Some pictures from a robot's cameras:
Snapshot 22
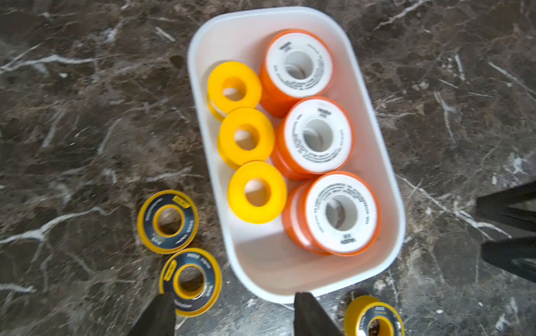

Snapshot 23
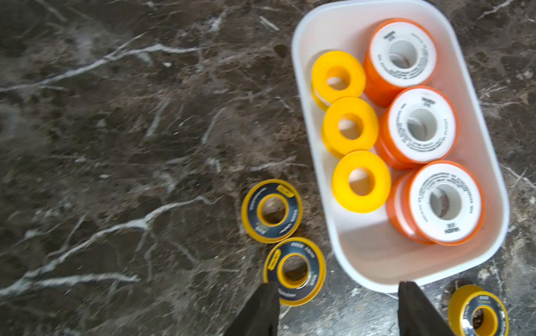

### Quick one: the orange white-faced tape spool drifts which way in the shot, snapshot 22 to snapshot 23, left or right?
Right

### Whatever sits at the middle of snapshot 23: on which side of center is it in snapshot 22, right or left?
Left

